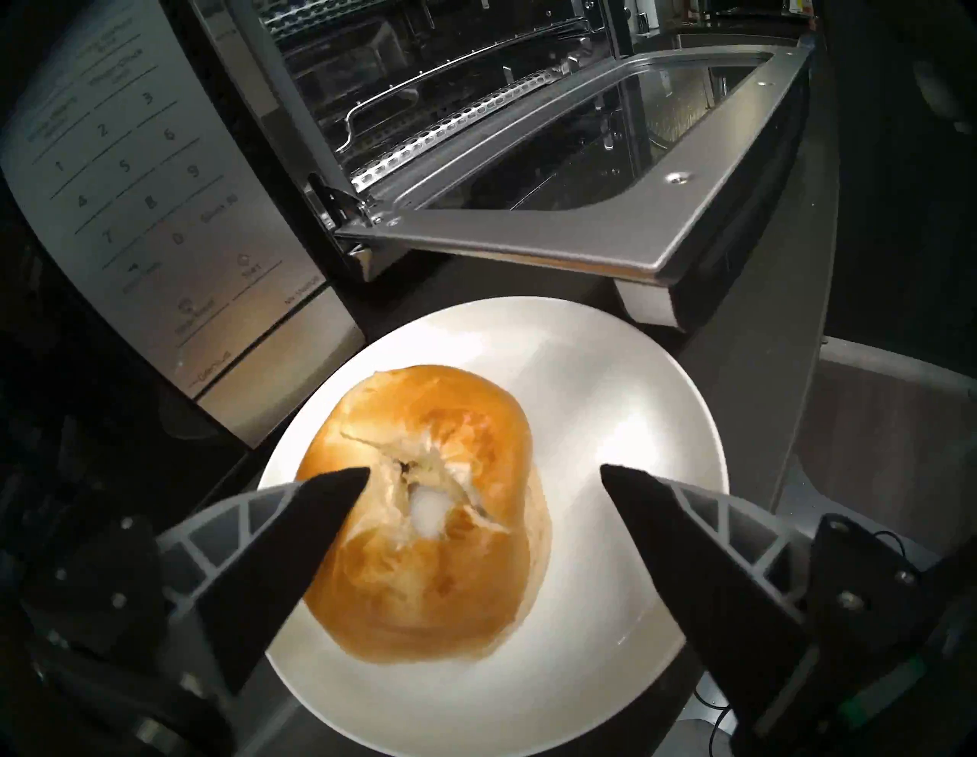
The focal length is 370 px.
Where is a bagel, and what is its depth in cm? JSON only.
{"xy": [432, 569], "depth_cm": 8.8}
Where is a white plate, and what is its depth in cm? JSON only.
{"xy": [602, 395], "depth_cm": 15.1}
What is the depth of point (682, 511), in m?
0.08
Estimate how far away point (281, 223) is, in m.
0.16
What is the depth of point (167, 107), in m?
0.10
